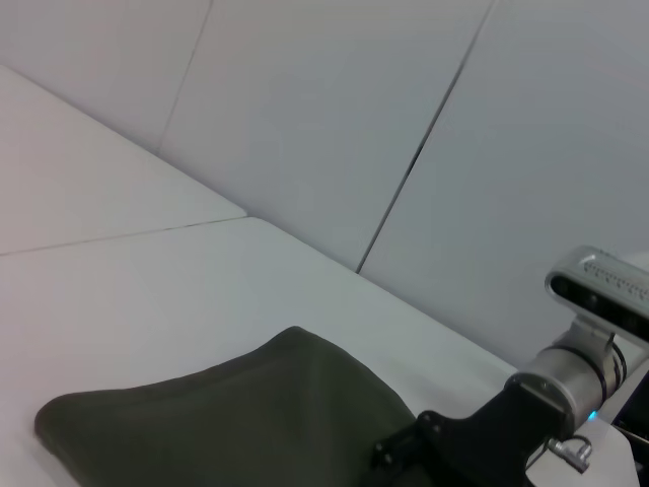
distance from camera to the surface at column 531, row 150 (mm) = 793
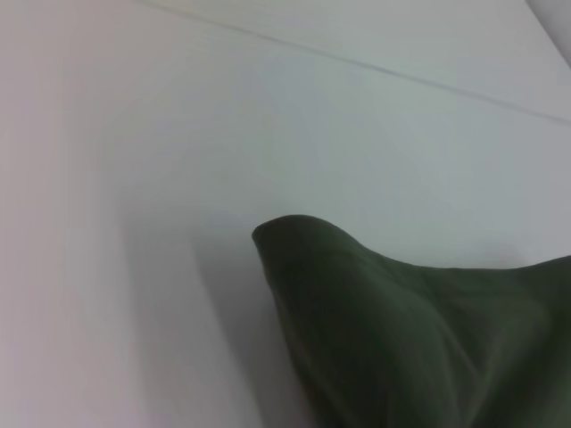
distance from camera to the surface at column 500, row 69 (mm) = 593
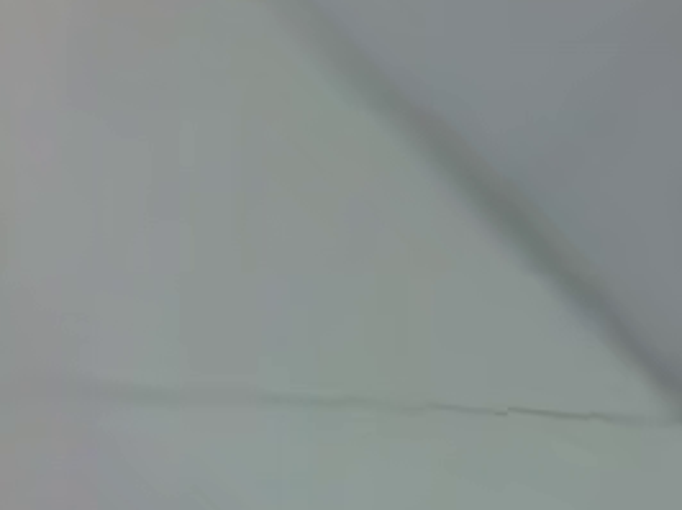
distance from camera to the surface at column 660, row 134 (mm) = 1014
